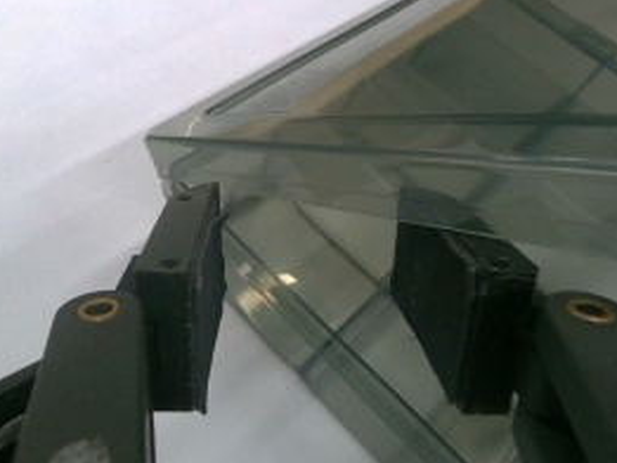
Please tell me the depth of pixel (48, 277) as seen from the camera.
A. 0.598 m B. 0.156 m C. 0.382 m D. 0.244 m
B
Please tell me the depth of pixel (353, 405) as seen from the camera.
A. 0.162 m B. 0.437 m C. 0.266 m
A
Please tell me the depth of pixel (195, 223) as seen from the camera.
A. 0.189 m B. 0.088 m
B
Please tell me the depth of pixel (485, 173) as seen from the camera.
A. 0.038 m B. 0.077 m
B
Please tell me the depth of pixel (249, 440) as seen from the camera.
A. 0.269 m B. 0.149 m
B
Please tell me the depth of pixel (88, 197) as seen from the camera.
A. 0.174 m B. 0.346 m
A
